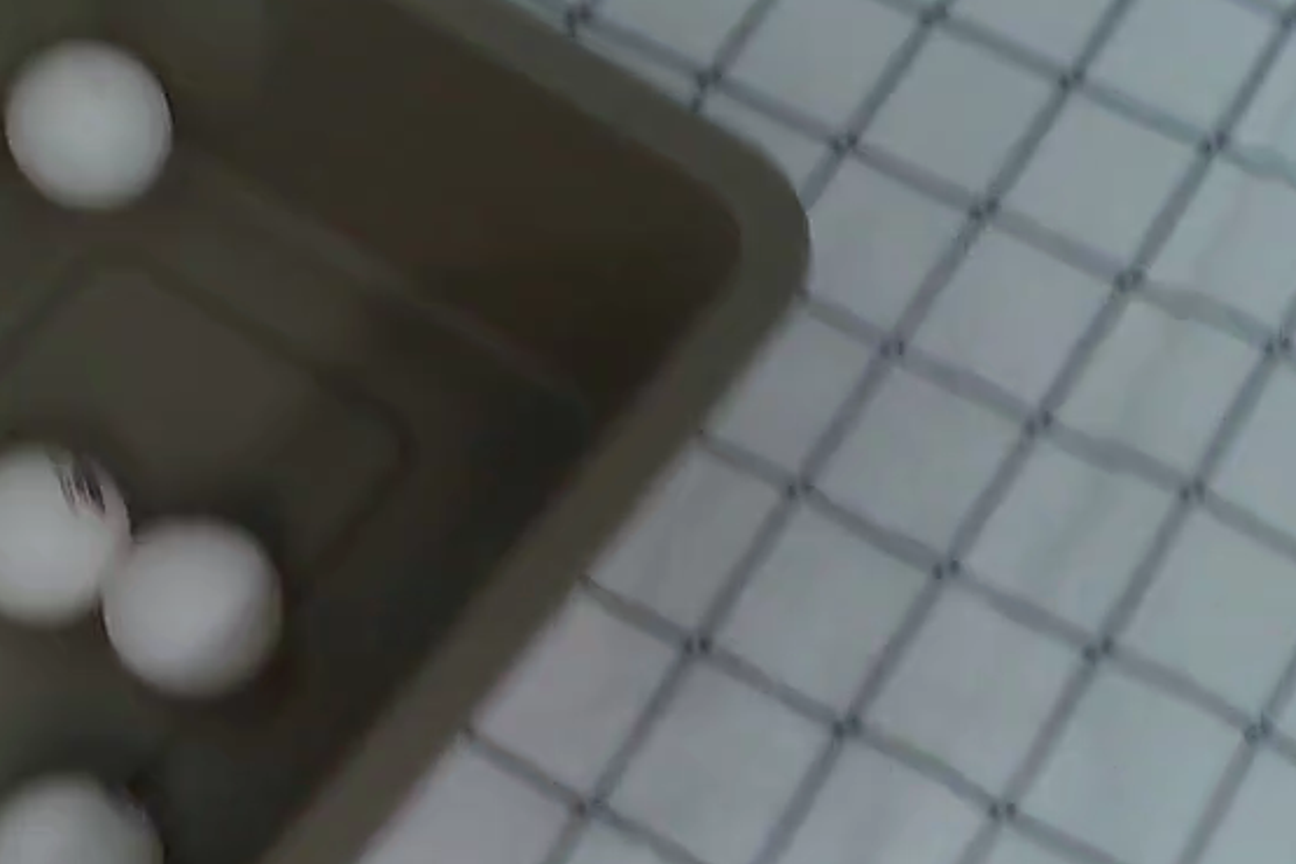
1. Give me the range from the camera to the table tennis ball at [87, 117].
492 millimetres
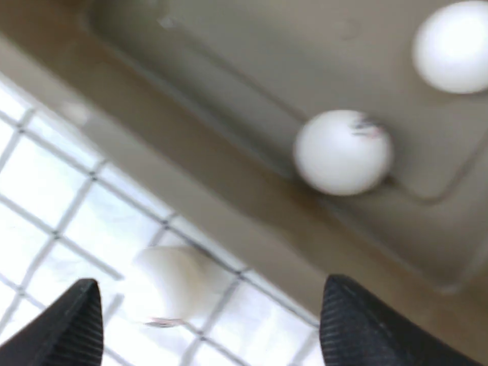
2. Give me the range from the camera to the table tennis ball at [343, 144].
208 millimetres
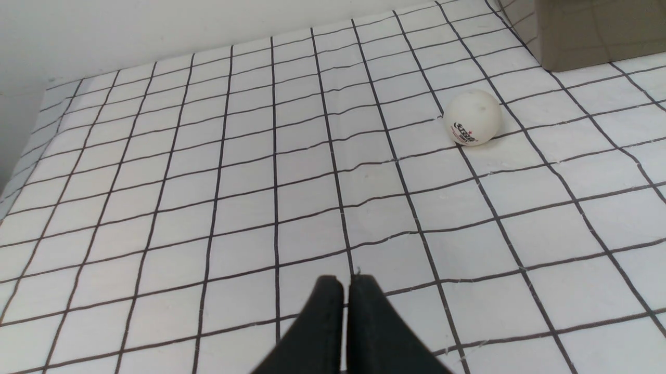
3. Give me the range from the camera to the table tennis ball.
320 millimetres
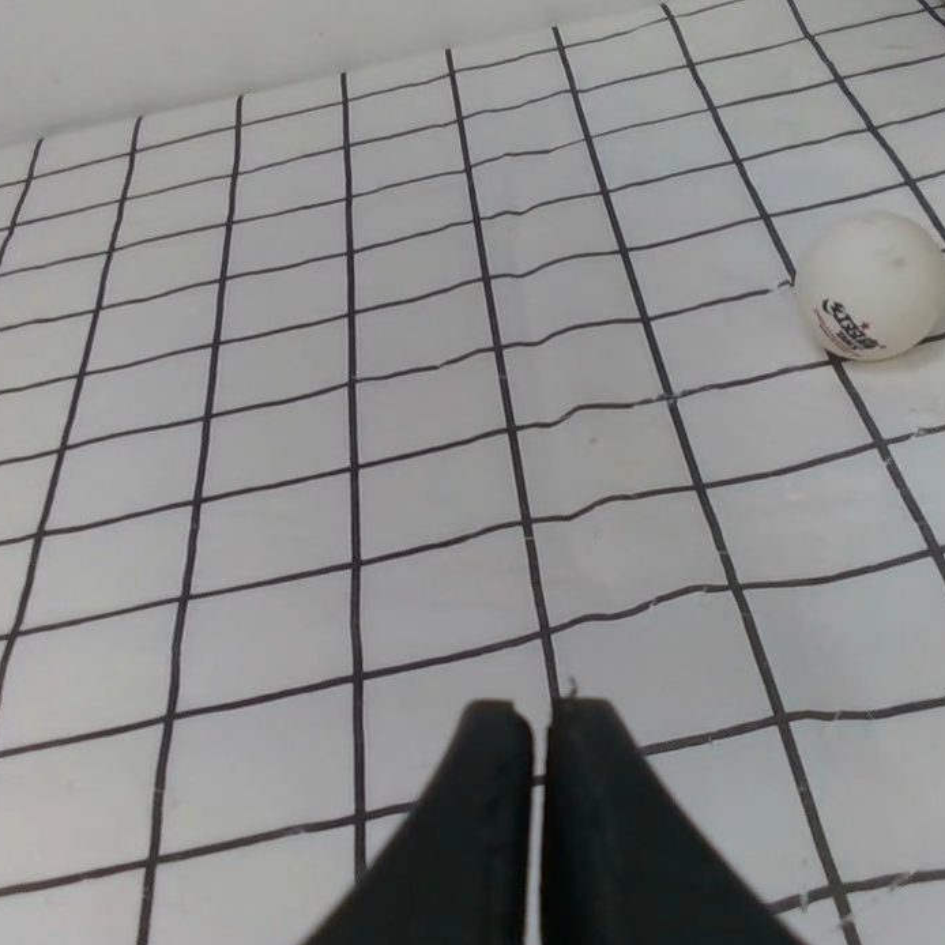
4. Give me the range from the camera to the table tennis ball.
319 millimetres
